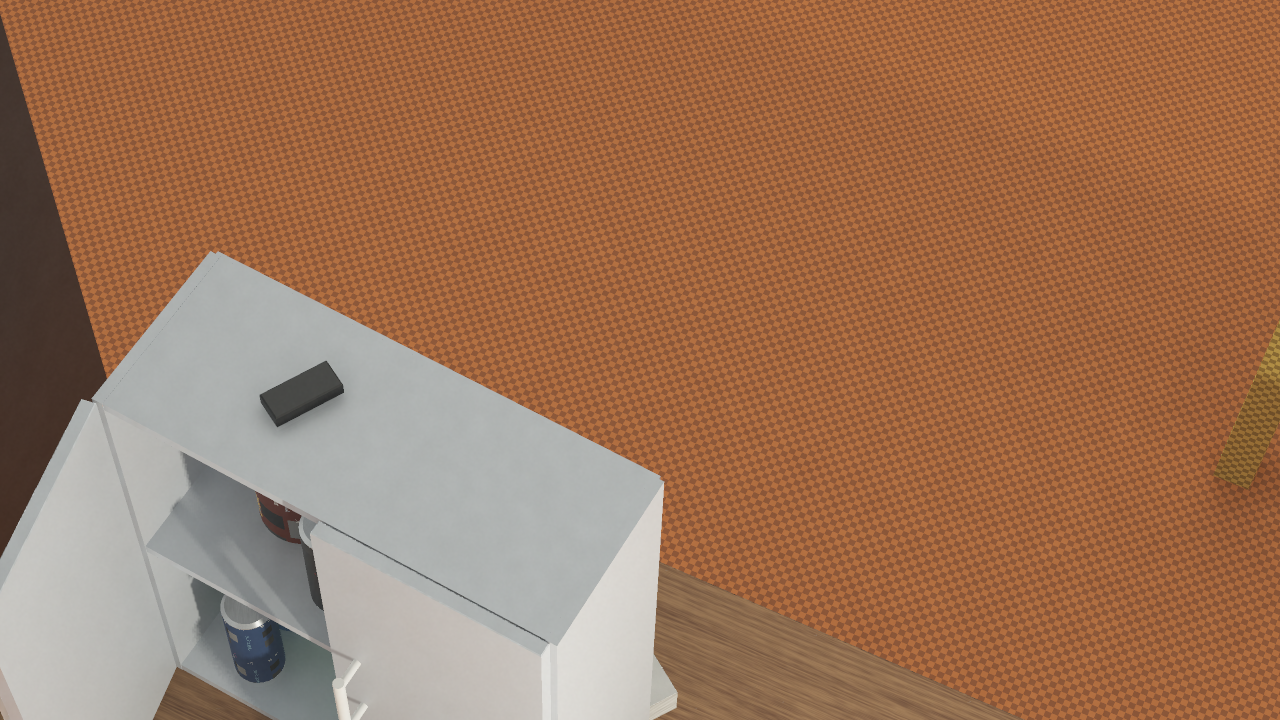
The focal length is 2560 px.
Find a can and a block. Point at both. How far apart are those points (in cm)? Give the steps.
Can: pixel (252, 642), depth ≈ 257.2 cm
Block: pixel (301, 393), depth ≈ 221.1 cm
Gap across the image ≈ 27.2 cm
Depth gap = 257.2 − 221.1 = 36.1 cm
Total distance = √(gap across the image² + depth gap²) = √(27.2² + 36.1²) = 45.2 cm
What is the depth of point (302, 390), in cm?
221.2
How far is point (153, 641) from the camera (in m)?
2.570
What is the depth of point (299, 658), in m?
2.673
